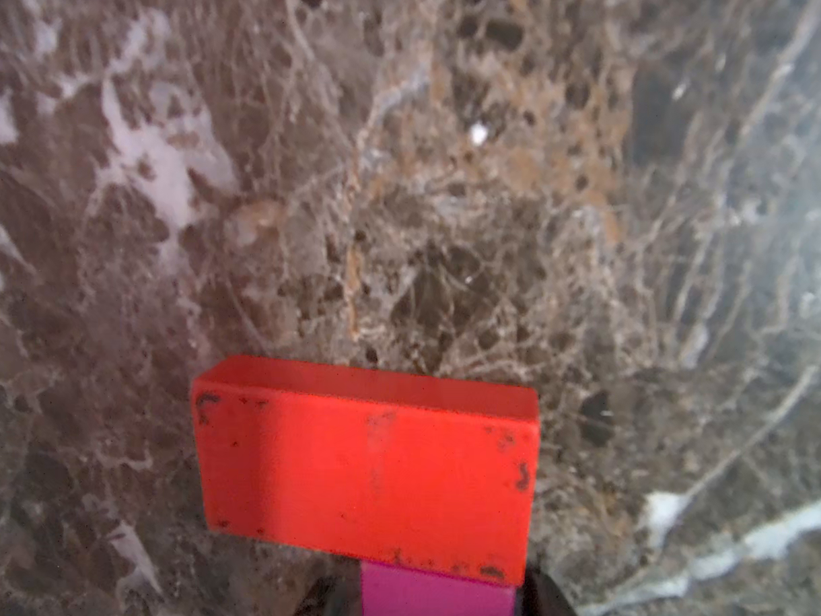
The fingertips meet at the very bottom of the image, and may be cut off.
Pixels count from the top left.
the red block left/right of gripper ... left
range to the red block ... 7.8 centimeters
